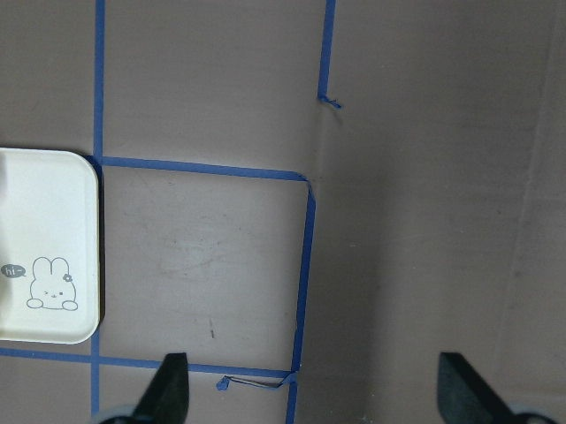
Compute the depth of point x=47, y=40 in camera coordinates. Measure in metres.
0.431 m
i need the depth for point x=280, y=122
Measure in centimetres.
44.5 cm
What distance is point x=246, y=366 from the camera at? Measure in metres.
0.490 m
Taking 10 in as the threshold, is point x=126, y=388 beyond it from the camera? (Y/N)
Y
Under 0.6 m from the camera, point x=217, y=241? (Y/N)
Y
